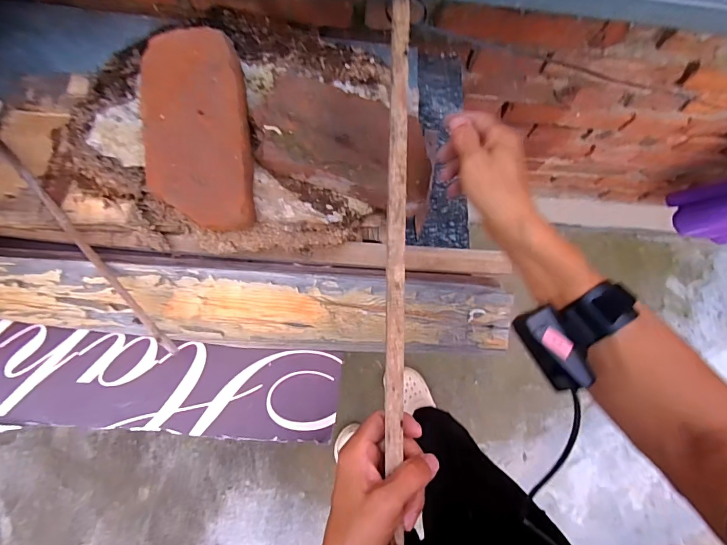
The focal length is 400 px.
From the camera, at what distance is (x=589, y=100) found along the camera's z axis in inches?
29.17

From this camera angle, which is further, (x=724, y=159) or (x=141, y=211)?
(x=724, y=159)

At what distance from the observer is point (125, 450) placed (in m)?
1.19

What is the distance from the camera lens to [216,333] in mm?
493

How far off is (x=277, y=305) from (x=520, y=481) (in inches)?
46.00

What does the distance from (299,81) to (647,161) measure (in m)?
0.91

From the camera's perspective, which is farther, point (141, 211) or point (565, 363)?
point (141, 211)

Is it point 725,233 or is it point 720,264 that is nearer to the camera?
point 725,233

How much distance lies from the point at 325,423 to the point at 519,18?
61.8cm

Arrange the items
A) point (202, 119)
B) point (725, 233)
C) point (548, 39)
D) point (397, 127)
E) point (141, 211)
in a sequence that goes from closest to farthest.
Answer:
1. point (397, 127)
2. point (202, 119)
3. point (141, 211)
4. point (548, 39)
5. point (725, 233)

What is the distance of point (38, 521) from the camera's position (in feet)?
3.65

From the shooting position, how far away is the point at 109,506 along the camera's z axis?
3.782ft

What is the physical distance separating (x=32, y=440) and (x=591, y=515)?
5.648 feet

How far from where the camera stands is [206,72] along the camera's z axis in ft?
1.48

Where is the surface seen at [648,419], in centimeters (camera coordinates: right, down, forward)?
(21.4, 11.1, 30.1)

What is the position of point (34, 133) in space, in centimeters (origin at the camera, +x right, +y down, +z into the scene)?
(-42.5, -17.9, 51.7)

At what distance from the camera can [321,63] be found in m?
0.55

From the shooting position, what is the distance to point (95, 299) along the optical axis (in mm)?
470

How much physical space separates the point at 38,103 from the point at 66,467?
1103mm

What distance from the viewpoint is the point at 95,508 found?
1142mm

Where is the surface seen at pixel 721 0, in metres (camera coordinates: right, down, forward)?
(0.401, -0.305, 0.449)

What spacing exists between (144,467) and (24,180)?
996 millimetres

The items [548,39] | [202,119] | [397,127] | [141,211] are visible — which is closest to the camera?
[397,127]
